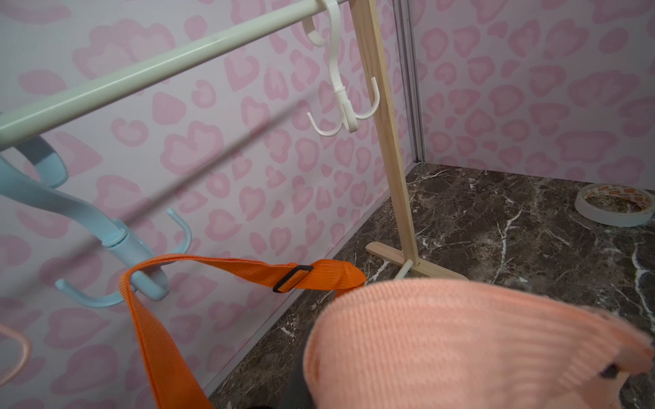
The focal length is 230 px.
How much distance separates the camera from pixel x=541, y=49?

Roughly 481 mm.

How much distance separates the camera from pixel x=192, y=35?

Roughly 348 mm.

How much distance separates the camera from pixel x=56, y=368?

Roughly 320 mm.

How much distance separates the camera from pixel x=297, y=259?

Roughly 565 mm.

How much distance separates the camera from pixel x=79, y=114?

Roughly 129 mm.

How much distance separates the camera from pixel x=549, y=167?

Roughly 584 mm.

